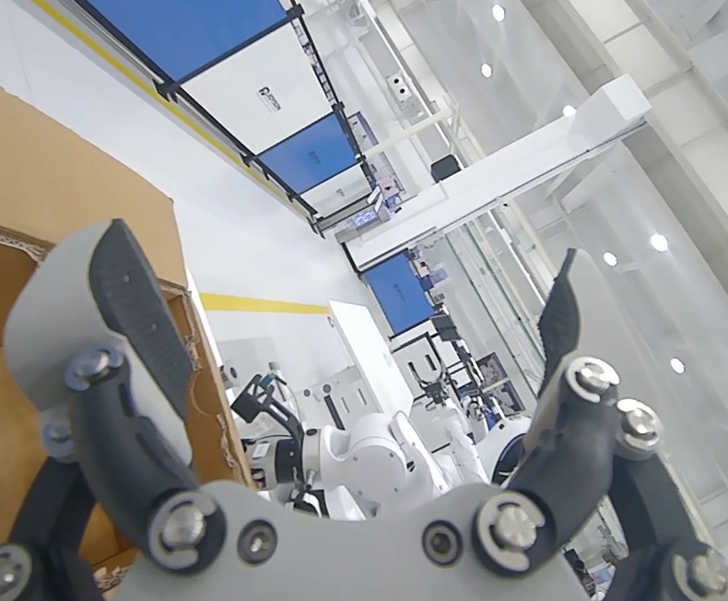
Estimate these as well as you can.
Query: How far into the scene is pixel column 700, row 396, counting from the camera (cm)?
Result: 645.2 cm
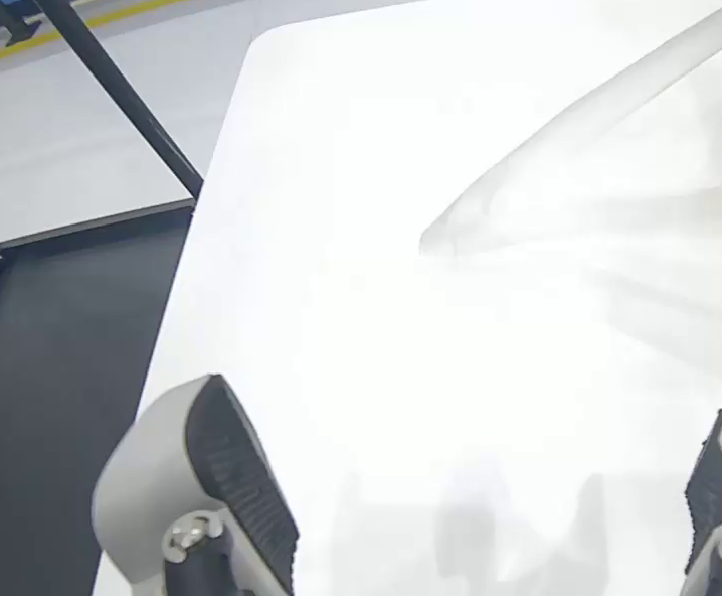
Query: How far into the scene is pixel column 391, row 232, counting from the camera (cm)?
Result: 32.9 cm
